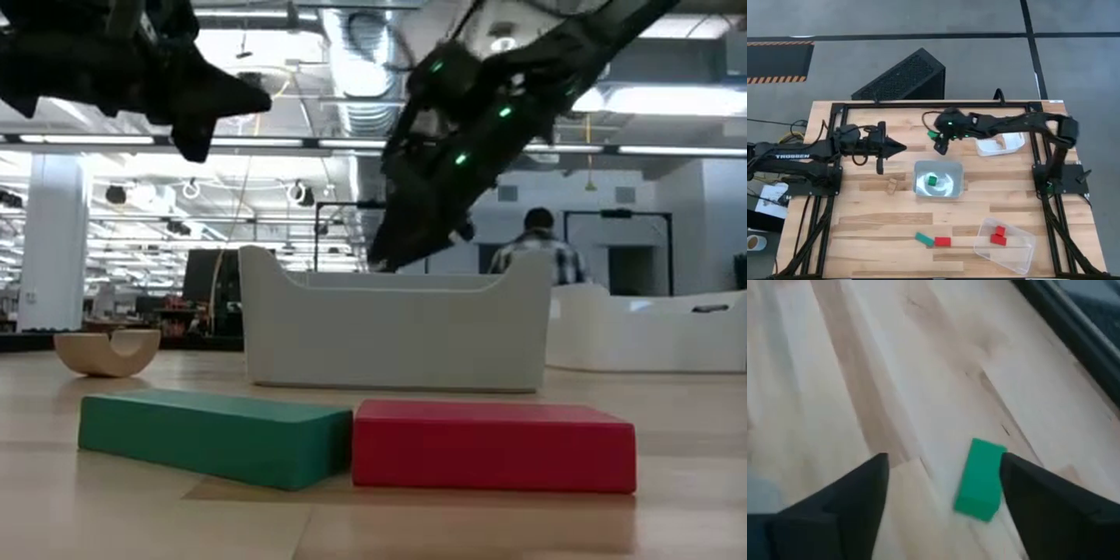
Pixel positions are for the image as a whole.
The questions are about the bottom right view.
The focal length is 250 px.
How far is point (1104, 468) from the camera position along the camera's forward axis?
0.692ft

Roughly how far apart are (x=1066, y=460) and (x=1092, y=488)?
0.029 meters

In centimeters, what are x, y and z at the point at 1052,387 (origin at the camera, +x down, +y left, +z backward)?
(-3.1, -11.4, -24.5)

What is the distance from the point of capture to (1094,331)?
0.852 ft

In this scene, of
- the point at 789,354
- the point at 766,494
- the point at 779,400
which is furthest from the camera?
the point at 789,354

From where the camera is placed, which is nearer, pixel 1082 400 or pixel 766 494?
pixel 766 494

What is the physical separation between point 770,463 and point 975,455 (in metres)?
0.174

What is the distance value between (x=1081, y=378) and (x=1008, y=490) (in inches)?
7.99

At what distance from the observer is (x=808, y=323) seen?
0.912 feet

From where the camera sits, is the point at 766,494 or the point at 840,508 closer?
the point at 840,508

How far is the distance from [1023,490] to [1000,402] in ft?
0.522

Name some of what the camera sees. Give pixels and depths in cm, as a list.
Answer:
- small green block (980,478): 19.5 cm

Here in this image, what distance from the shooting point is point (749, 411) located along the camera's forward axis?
229mm

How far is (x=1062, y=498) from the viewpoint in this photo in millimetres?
67

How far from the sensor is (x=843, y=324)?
0.912 ft

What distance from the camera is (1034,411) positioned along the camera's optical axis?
23.4cm

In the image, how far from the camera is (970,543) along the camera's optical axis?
184 millimetres

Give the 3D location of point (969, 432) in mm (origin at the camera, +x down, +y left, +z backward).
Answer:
(11, -31, -223)
